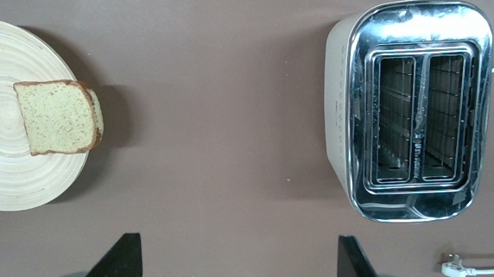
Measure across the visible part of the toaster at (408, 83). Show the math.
Physical size ≈ 24.6 cm
Edge pixels: (408, 1), (408, 221)
Size in pixels = 221 − 1 = 220 px
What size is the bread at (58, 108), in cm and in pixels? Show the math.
Physical size ≈ 11.5 cm
Edge pixels: (57, 80), (61, 153)
Size in pixels = √((61 − 57)² + (153 − 80)²) = 73 px
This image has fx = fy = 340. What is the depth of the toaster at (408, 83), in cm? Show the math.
Distance from the camera = focal length × physical size / size in pixels = 340 × 24.6 / 220 = 38.0 cm
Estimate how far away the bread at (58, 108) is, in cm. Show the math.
Distance from the camera = focal length × physical size / size in pixels = 340 × 11.5 / 73 = 53.6 cm
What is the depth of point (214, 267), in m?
0.60
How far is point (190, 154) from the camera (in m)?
0.56
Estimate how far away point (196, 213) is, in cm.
58.0
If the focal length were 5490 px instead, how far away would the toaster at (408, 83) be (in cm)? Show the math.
Distance from the camera = focal length × physical size / size in pixels = 5490 × 24.6 / 220 = 613.9 cm
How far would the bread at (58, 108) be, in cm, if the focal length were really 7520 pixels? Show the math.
Distance from the camera = focal length × physical size / size in pixels = 7520 × 11.5 / 73 = 1184.7 cm
